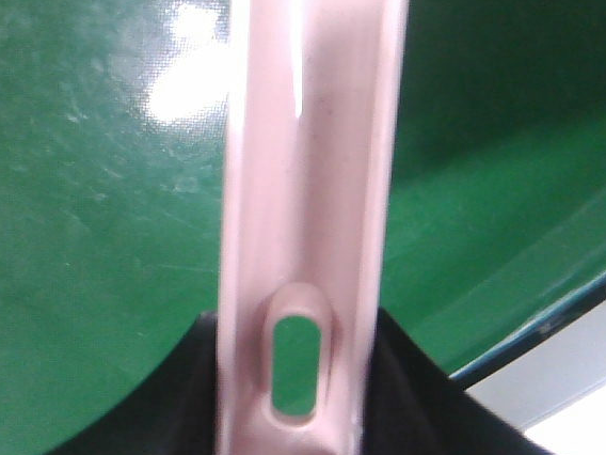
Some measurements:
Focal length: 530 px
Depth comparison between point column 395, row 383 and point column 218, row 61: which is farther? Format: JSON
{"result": "point column 218, row 61"}
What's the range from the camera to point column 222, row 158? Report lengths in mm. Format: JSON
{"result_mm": 194}
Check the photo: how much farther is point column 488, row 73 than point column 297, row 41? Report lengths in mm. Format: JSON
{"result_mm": 59}
